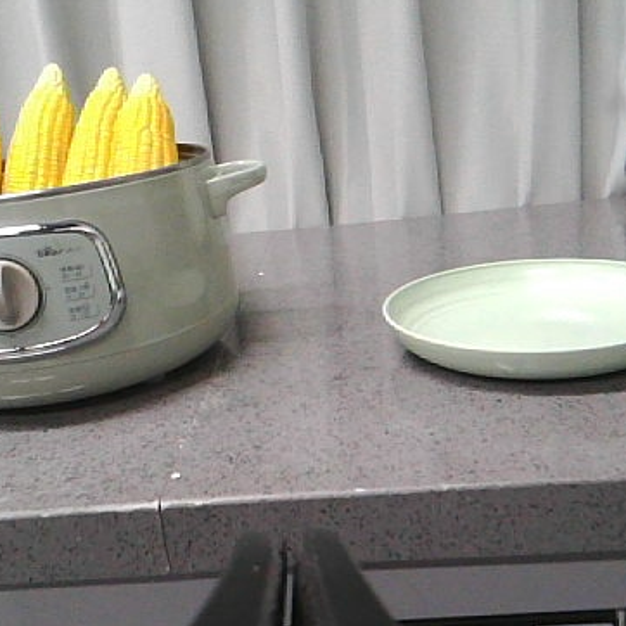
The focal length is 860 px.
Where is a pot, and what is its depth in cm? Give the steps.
Position in the image: (63, 294)
Edges: (34, 193), (58, 401)
Apparent size = √((58 - 34)² + (401 - 193)²) = 209 px
Real size ≈ 12.3 cm
Depth = focal length · real size / apparent size = 860 · 12.3 / 209 = 50.6 cm
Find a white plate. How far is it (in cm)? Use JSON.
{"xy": [552, 317], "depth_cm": 59.2}
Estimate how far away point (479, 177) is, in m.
1.009
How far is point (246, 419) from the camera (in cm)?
49.6
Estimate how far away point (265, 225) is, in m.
1.034
